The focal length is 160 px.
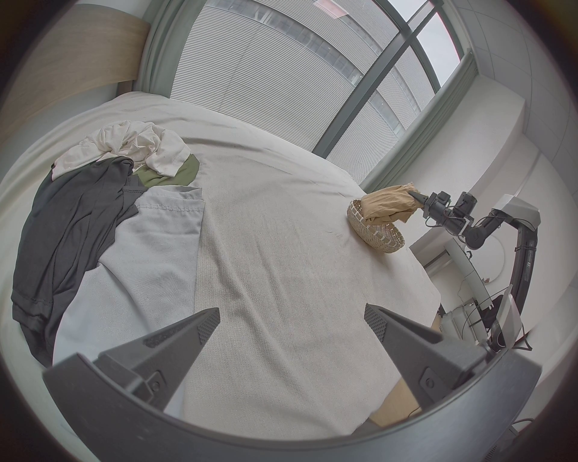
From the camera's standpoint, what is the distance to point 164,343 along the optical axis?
4.2cm

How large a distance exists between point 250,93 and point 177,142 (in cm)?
97.9

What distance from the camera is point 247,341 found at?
177mm

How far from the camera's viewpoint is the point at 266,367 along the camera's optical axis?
0.536ft

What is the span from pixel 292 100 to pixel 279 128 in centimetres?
25.2

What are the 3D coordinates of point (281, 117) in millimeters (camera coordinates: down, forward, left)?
(-927, 1100, 50)

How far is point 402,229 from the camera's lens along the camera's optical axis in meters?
1.68

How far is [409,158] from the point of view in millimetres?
1458

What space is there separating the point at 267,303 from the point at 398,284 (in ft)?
1.69

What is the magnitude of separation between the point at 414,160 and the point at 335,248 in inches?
81.50

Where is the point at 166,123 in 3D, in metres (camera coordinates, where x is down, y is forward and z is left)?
(-0.401, 0.412, 0.451)

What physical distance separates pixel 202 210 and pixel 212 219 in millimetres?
26

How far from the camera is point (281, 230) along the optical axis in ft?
1.20

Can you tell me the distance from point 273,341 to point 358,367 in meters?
0.18

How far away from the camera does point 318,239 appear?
1.368 ft

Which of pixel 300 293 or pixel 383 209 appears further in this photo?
pixel 383 209

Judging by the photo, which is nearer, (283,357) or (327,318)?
(283,357)

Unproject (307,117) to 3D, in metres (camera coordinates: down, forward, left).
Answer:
(-0.986, 1.165, -0.169)

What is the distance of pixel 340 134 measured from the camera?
1.25m

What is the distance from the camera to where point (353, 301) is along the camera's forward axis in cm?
32.6

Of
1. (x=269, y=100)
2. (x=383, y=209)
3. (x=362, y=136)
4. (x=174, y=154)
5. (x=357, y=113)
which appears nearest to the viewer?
(x=174, y=154)

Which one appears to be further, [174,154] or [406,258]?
[406,258]

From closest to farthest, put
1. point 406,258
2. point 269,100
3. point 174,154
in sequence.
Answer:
point 174,154 → point 406,258 → point 269,100
